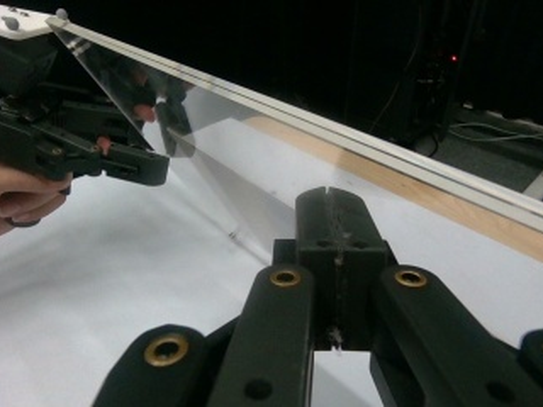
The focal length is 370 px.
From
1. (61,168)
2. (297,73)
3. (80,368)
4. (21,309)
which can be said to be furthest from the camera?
(297,73)

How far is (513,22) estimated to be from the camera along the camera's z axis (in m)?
1.65

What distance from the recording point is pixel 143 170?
0.26 meters

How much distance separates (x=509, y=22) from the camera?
1661 millimetres

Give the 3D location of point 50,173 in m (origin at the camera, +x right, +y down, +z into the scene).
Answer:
(-0.142, -0.019, 0.243)

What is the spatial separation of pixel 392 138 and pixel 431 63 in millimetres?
372

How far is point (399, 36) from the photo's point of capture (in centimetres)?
133.5

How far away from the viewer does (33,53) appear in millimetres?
237

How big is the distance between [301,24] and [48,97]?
1521mm

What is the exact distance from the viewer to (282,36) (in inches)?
64.81

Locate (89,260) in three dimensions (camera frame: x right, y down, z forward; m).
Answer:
(-0.182, 0.057, 0.376)

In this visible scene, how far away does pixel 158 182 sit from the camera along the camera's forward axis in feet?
0.88

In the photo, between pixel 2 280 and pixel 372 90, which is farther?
pixel 372 90

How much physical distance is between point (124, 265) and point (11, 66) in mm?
200

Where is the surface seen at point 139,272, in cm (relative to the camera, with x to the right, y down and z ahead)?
(-12.6, 6.6, 36.1)

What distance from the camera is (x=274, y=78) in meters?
1.76

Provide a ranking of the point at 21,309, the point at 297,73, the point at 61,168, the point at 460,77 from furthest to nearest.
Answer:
the point at 297,73 > the point at 460,77 > the point at 21,309 > the point at 61,168

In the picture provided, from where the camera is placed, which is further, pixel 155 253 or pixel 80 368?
pixel 155 253

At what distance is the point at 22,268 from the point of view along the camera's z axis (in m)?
0.37

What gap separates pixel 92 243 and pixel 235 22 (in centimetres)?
142.9

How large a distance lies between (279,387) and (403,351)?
2.4cm

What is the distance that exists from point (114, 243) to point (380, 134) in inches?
56.02
